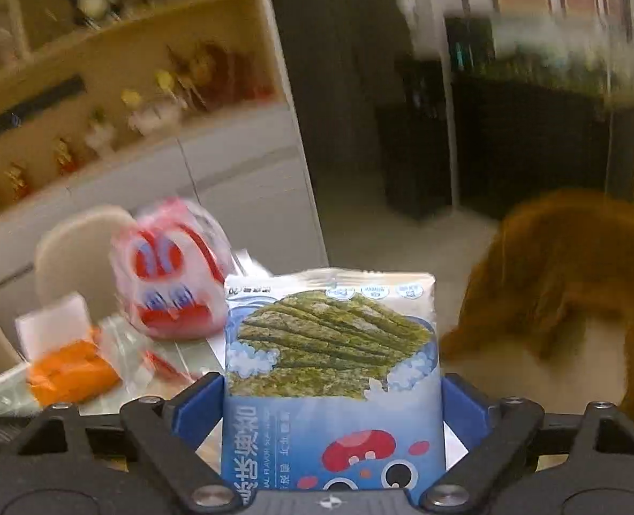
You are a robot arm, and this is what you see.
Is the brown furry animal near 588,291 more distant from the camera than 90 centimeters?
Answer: Nope.
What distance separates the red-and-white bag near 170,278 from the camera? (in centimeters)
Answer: About 59.3 centimeters.
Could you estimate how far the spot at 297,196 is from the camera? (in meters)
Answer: About 1.612 meters.
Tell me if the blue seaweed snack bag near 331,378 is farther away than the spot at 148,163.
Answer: Nope.
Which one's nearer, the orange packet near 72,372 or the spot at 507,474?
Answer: The spot at 507,474.
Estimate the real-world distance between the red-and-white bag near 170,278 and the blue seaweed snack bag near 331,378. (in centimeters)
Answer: About 52.9 centimeters.
